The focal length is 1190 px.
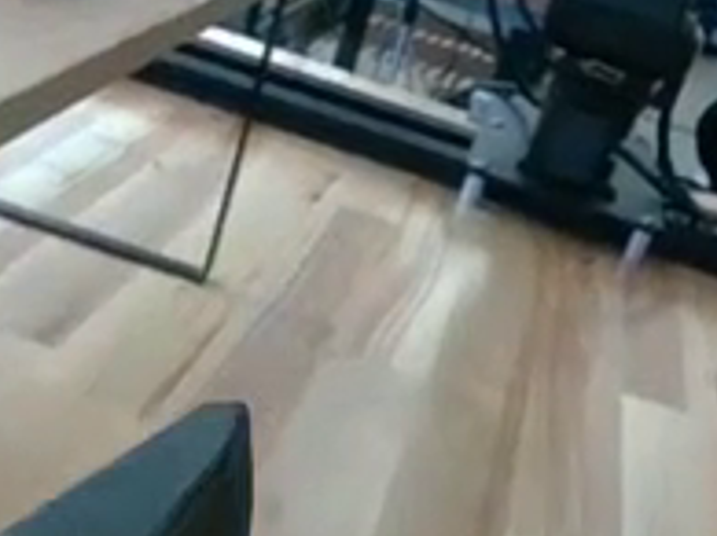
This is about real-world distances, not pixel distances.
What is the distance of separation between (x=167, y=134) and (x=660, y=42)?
11.56 inches

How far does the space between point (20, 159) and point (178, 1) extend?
10.34 inches

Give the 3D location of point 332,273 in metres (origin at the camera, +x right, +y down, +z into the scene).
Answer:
(-0.012, 0.003, 0.586)

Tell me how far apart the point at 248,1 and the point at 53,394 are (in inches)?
6.25

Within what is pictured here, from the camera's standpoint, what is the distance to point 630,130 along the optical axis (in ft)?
2.41

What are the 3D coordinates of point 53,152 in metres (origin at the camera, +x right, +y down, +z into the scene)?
(-0.159, -0.061, 0.632)

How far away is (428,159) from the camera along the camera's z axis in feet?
2.47

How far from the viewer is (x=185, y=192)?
0.63 metres

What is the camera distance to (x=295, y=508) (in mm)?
407

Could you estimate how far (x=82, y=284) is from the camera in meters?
0.51

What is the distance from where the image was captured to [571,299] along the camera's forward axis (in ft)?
2.10

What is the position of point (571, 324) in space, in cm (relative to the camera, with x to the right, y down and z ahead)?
(11.0, 2.9, 61.0)

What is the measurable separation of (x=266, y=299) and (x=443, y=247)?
0.15 metres

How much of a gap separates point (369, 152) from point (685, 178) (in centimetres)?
22.7

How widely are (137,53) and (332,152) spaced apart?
0.41 m

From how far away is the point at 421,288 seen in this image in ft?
1.98

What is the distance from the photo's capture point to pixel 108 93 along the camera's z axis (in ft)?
2.41

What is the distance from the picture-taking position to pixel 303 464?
1.411ft
